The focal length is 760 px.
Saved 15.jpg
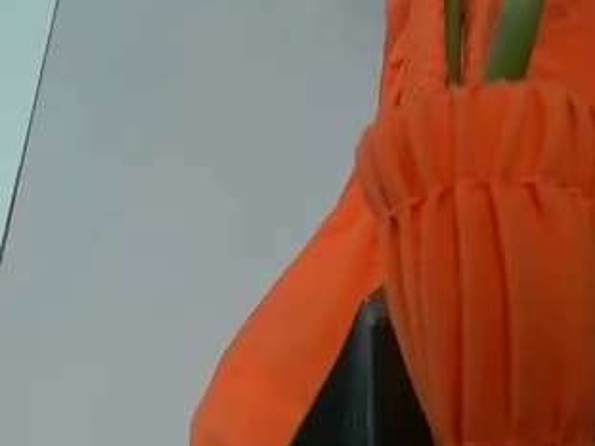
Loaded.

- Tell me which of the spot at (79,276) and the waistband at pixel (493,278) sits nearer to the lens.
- The waistband at pixel (493,278)
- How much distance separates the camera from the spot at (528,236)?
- About 2.3 inches
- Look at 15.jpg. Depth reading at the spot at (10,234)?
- About 14.5 inches
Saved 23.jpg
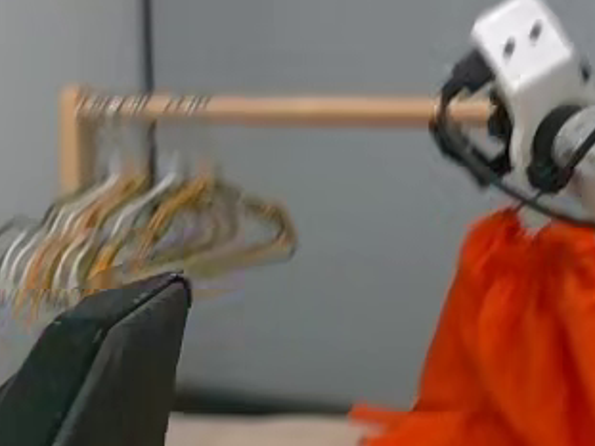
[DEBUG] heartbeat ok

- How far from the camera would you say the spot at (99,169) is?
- About 31.2 inches
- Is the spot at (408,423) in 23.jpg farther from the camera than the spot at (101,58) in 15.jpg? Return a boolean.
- True
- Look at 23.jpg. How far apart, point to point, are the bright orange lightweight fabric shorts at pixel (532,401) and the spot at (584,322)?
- About 2.9 inches
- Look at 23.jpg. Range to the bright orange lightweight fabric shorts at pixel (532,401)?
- About 21.7 inches
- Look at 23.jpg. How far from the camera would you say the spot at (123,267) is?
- About 27.6 inches
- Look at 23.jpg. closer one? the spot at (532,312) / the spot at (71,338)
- The spot at (71,338)
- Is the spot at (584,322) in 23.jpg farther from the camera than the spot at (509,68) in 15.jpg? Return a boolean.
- True
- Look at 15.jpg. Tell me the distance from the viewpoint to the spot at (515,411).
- About 2.3 inches
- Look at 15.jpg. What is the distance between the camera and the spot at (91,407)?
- About 11.8 inches
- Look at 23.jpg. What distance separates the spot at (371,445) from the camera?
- About 24.5 inches
